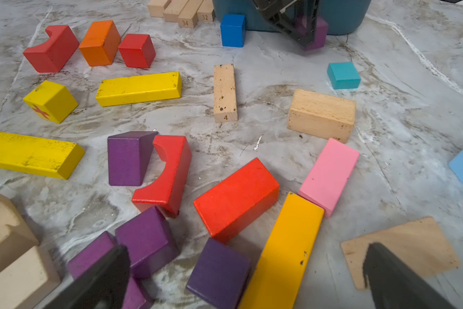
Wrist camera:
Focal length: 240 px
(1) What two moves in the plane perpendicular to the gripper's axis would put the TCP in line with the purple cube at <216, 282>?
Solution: 2.0 cm to the left, then 5.8 cm down
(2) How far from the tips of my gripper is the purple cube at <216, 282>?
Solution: 6.7 cm
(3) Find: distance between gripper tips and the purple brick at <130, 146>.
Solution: 16.0 cm
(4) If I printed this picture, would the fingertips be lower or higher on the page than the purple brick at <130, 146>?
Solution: lower
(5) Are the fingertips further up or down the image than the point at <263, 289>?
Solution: up
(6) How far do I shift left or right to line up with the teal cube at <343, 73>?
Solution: 10.6 cm to the right
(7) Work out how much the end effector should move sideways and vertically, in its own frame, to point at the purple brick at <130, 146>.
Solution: 10.6 cm to the left, then 2.8 cm down
